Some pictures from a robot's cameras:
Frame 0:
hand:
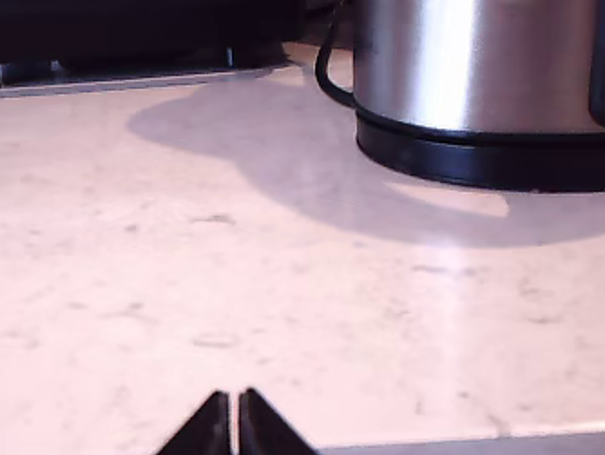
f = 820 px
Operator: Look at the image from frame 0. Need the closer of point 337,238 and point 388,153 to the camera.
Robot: Out of point 337,238 and point 388,153, closest to the camera is point 337,238.
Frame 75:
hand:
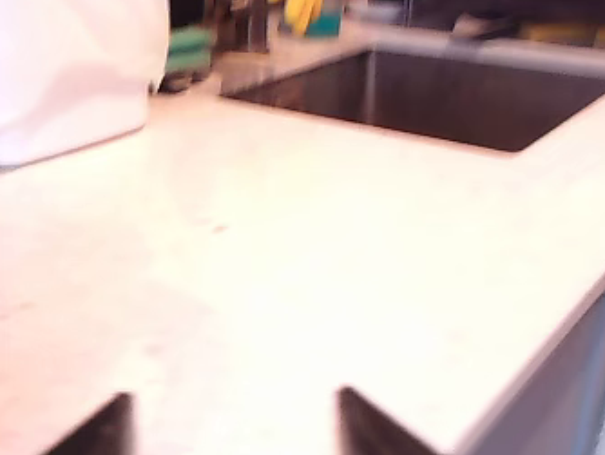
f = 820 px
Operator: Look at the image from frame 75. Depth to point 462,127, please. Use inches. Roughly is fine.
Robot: The camera sees point 462,127 at a depth of 51 inches.
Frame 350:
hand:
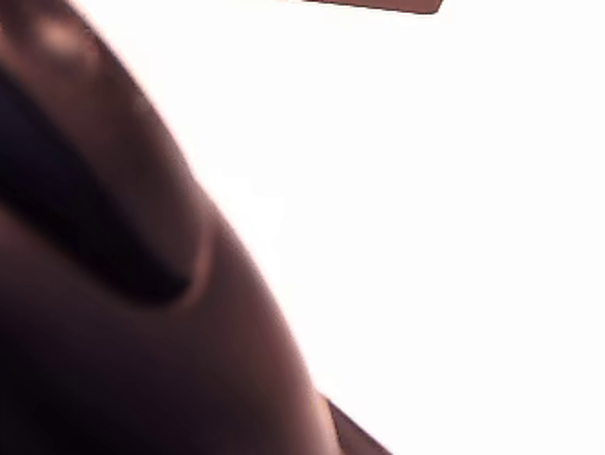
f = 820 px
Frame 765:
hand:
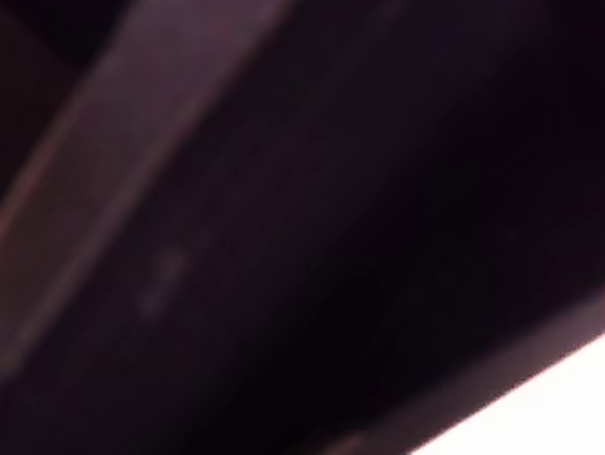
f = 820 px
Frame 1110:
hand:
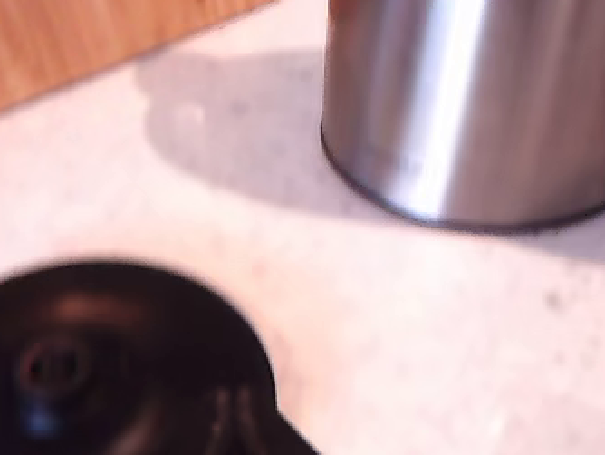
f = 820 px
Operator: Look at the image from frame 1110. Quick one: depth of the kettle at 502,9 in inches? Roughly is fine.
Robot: Measured from the camera, the kettle at 502,9 is 12 inches away.
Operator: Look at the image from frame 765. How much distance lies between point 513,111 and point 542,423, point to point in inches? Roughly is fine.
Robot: Point 513,111 and point 542,423 sit about 11 inches from each other.
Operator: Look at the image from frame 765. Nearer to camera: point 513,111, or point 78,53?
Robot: For point 513,111 versus point 78,53, closer to the camera is point 513,111.
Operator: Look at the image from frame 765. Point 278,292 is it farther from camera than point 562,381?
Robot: No
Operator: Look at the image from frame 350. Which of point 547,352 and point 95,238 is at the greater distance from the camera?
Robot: Out of point 547,352 and point 95,238, the one further from the camera is point 547,352.
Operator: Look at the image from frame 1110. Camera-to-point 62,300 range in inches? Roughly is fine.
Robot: The z-distance from the camera to point 62,300 is 13 inches.
